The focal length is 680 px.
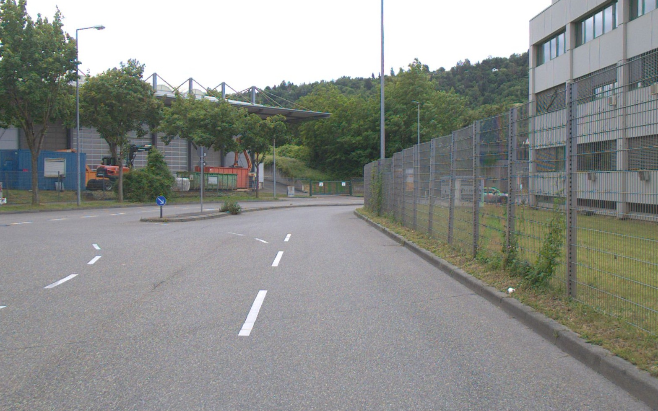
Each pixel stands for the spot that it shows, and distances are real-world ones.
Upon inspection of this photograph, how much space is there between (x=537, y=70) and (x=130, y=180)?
105 ft

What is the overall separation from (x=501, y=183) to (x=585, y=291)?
11.3 ft

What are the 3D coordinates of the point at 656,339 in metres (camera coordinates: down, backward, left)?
(1.11, -5.94, -2.85)

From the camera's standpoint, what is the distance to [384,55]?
30.3 meters

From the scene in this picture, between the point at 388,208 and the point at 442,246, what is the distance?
13.5 meters

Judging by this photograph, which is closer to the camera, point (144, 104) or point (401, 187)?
point (401, 187)

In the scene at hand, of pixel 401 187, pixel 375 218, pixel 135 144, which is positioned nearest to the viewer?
pixel 401 187

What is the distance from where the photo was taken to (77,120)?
48908 millimetres

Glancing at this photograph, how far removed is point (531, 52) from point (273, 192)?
33698mm

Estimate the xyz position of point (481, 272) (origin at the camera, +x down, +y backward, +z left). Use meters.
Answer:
(1.01, -10.84, -2.43)

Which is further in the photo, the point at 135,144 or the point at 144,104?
the point at 135,144

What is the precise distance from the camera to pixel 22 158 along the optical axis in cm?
5094

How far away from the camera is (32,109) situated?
40619mm

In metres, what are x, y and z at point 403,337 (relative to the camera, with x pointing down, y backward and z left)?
(1.29, -6.98, -0.77)

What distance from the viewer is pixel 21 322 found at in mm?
7450

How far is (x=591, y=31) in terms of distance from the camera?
143ft

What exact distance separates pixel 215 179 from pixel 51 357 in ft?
211

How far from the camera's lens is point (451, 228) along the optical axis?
15.4 m

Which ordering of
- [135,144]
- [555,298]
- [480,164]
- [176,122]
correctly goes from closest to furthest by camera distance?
1. [555,298]
2. [480,164]
3. [176,122]
4. [135,144]

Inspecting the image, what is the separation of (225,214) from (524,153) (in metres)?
25.0

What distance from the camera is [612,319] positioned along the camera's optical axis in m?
6.76

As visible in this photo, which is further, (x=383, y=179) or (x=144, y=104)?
(x=144, y=104)

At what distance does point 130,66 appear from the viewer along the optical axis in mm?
49762
